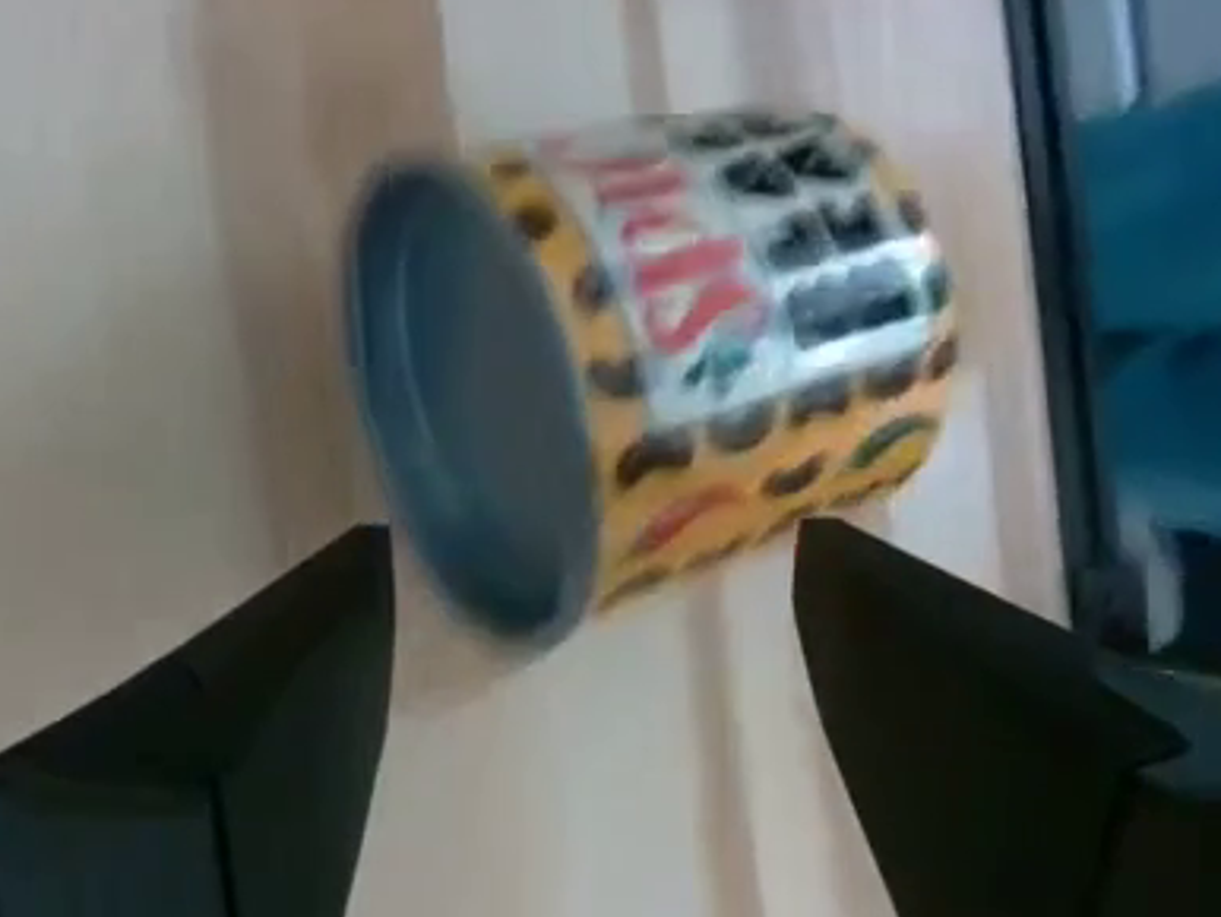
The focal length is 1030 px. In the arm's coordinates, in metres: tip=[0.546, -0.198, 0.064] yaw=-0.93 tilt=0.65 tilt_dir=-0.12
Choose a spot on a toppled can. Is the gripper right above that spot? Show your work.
Toppled can: pixel (656, 349)
Where the gripper would land: (456, 553)
Gap right in the picture ~ 0.006 m
Gap up in the picture ~ 0.023 m
Picture right, in the arm's axes = (cos(yaw), sin(yaw)) = (cos(-0.93), sin(-0.93)) = (0.598, -0.802)
Picture up, in the arm's axes = (-sin(yaw), cos(yaw)) = (0.802, 0.598)
Move = gap right * picture right + gap up * picture up = 0.006 * (0.598, -0.802) + 0.023 * (0.802, 0.598) = (0.022, 0.009) m
New position = tip + move = (0.546, -0.198) + (0.022, 0.009) = (0.568, -0.189) m
Distance to move = sqrt(0.022**2 + 0.009**2) = 0.024 m
Lined up (within 0.02 m)? 0.024 >= 0.02, so no
